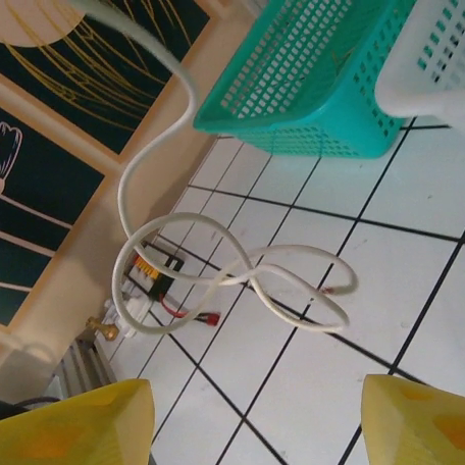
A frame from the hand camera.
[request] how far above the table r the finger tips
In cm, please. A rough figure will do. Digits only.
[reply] 18
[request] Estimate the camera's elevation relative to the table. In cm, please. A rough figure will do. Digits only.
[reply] 25
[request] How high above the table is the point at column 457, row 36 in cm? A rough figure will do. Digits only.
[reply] 8
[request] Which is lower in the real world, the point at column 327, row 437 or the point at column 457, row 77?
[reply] point at column 327, row 437
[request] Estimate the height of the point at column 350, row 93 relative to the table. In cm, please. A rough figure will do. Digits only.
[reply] 9
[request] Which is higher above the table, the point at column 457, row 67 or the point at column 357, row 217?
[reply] point at column 457, row 67
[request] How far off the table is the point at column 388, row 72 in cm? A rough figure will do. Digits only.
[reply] 11
